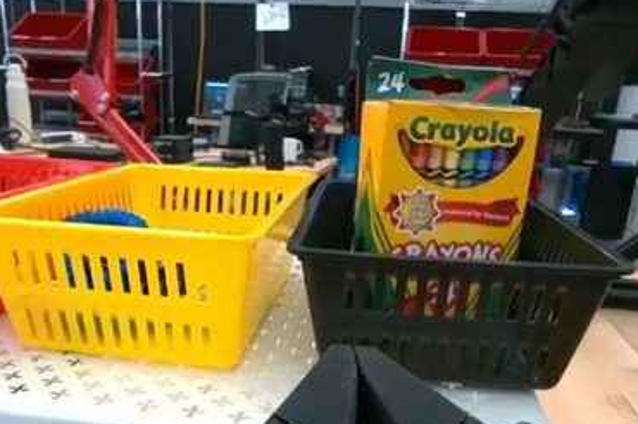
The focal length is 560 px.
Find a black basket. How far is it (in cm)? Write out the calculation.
Pixel: (500, 342)
Endpoints: (304, 271), (599, 305)
Span in the image = sqrt((599 - 304)**2 + (305 - 271)**2) = 297 px
Physical span ~ 9.9 cm
Depth = focal length * physical span / span in the image = 560 * 9.9 / 297 = 18.7 cm
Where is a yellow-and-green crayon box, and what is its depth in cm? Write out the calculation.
Pixel: (447, 152)
Endpoints: (359, 174), (528, 186)
Span in the image = sqrt((528 - 359)**2 + (186 - 174)**2) = 169 px
Physical span ~ 7.5 cm
Depth = focal length * physical span / span in the image = 560 * 7.5 / 169 = 24.9 cm
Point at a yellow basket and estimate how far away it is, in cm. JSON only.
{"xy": [159, 292], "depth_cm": 19.9}
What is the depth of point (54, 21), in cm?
407.1
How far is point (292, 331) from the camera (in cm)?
25.2
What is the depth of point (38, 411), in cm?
18.4
